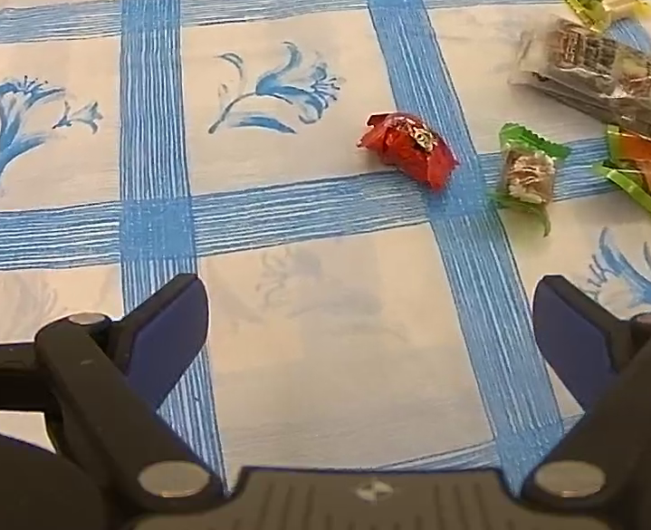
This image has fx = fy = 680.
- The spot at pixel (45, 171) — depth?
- 25.6 centimetres or so.
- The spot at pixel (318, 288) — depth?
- 24.3 centimetres or so.
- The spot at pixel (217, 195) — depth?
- 25.7 centimetres or so.
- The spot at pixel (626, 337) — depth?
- 9.9 centimetres or so.
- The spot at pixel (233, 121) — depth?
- 27.2 centimetres or so.
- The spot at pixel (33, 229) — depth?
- 24.6 centimetres or so.
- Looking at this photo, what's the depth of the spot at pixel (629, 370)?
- Close to 8.2 centimetres.
